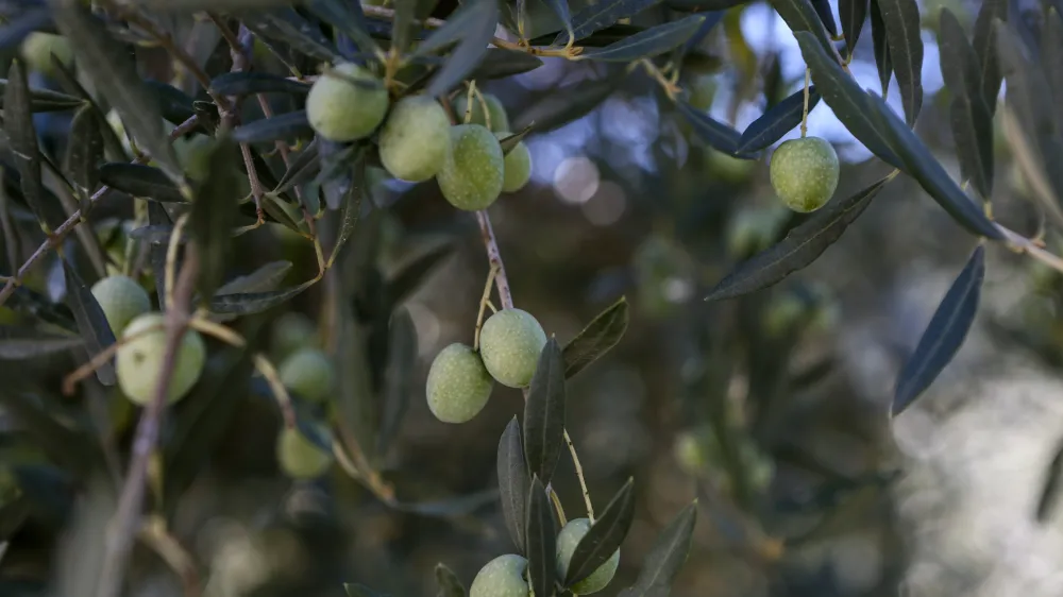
Taking its longest dimension, the dark green leaf at pixel 965,104 measures about 50 millimetres.
The real width of the shadowed leaf at pixel 943,333 is roughly 10 millimetres.
Side to side, the width of the olive fruit at pixel 151,358 is about 19 millimetres.
In real life, the shadowed leaf at pixel 943,333 is about 48 millimetres long.
The distance from the olive fruit at pixel 151,358 to the shadowed leaf at pixel 943,333 is 197 millimetres.
